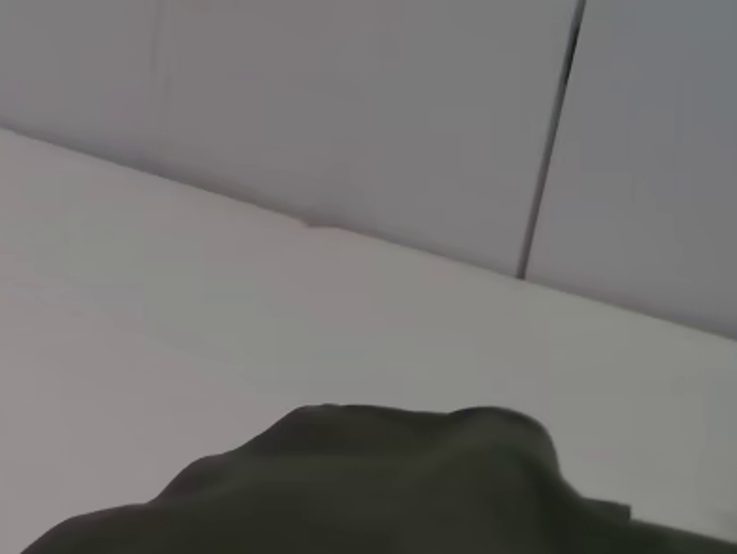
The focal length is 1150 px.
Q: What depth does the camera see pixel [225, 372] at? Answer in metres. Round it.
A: Approximately 0.58 m.
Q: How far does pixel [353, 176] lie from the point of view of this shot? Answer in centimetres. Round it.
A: I'd say 91 cm.
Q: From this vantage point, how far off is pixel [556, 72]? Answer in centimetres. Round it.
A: It's roughly 83 cm from the lens.
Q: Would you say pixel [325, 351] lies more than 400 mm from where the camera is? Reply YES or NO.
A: YES
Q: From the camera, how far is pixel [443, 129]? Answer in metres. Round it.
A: 0.87 m or so.
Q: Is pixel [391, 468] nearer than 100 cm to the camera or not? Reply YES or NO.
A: YES
